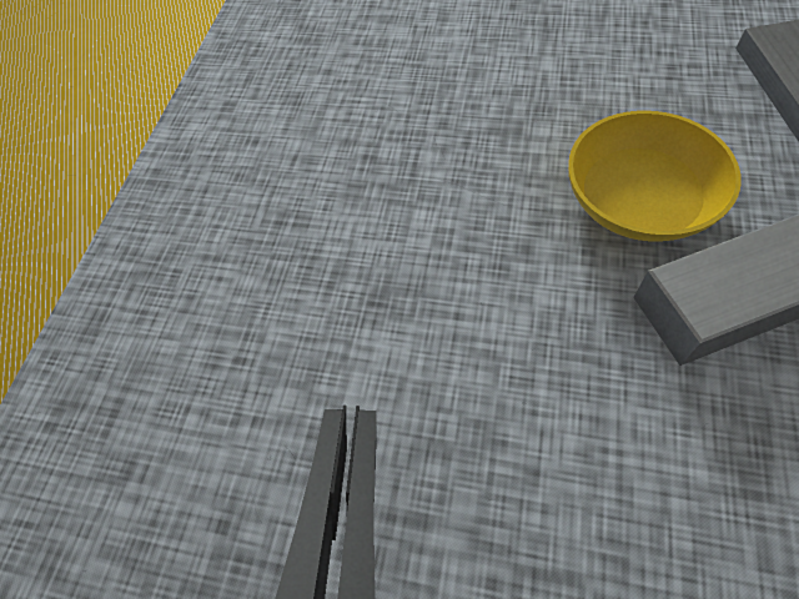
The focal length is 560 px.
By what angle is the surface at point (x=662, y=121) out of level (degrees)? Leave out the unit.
73
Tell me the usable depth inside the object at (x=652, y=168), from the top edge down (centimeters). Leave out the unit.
1.2
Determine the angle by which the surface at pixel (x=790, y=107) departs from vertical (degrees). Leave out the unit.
0
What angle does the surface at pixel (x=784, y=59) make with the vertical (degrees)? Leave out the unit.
90
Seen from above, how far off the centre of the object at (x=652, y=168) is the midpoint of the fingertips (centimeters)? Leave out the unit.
13.9
